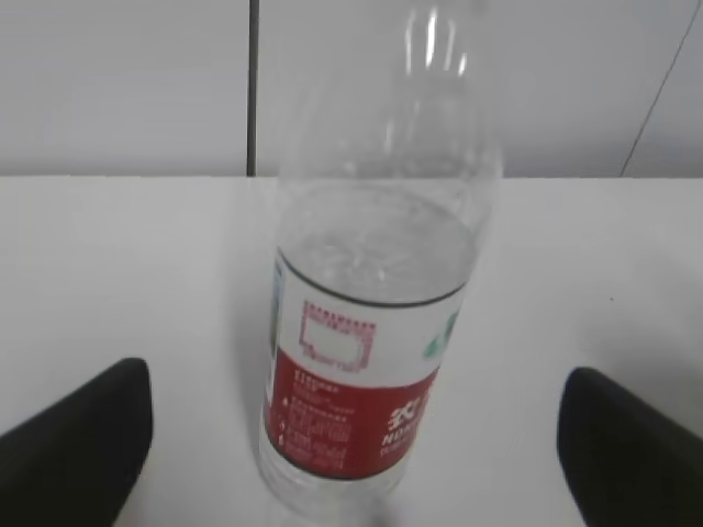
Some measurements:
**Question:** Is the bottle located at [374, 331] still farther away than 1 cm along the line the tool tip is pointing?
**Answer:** Yep.

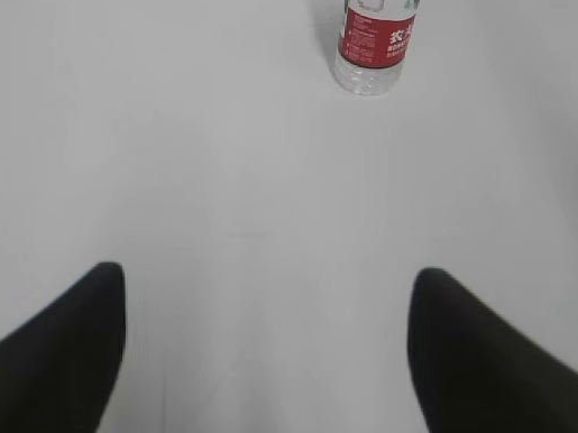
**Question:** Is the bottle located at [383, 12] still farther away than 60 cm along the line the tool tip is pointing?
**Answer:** Nope.

